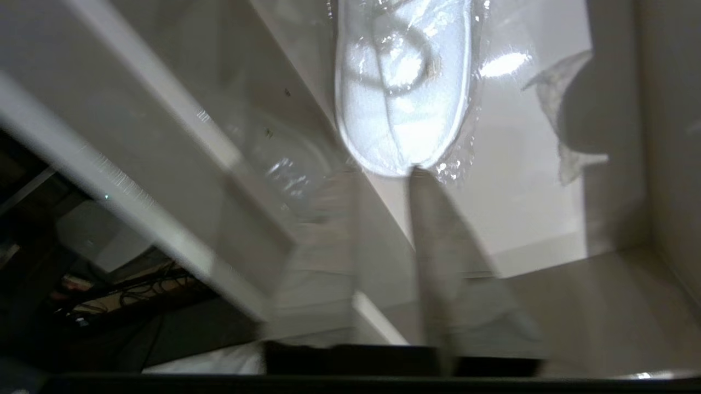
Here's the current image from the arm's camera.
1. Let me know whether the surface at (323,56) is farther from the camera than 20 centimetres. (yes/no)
yes
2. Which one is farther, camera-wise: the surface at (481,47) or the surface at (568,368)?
the surface at (568,368)
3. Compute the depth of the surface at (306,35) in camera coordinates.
29.6 centimetres
